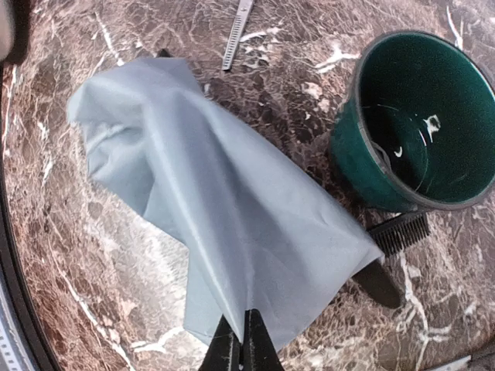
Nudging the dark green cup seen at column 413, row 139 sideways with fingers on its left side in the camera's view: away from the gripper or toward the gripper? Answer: away from the gripper
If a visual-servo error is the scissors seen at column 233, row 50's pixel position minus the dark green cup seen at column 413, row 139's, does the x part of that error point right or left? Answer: left
